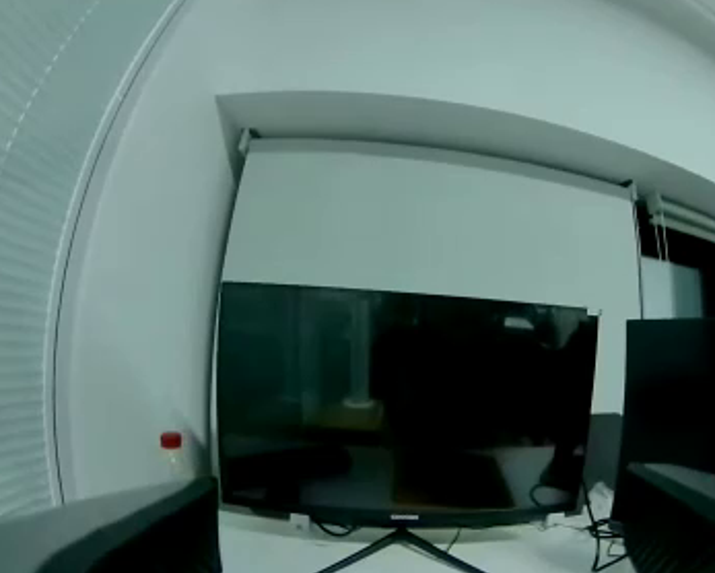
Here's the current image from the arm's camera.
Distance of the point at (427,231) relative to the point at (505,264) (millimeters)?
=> 234
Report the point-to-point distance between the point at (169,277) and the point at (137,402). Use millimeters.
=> 289
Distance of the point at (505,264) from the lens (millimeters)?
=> 791
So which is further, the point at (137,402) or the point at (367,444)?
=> point at (137,402)
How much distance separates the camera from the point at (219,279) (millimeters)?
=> 918
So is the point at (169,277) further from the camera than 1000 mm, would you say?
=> nope
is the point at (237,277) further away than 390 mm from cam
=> yep
